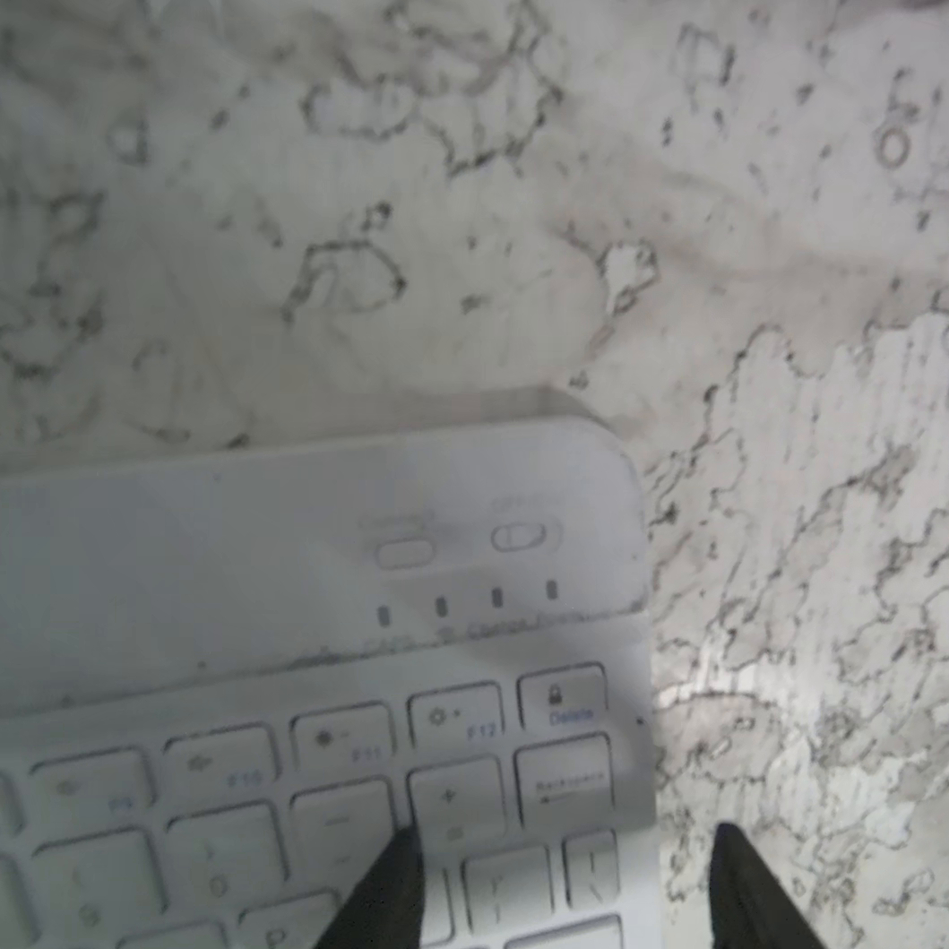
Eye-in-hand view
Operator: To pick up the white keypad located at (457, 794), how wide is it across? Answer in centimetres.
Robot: 1.3 cm
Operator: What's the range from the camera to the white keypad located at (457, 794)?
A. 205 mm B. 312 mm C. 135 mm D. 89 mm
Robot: D
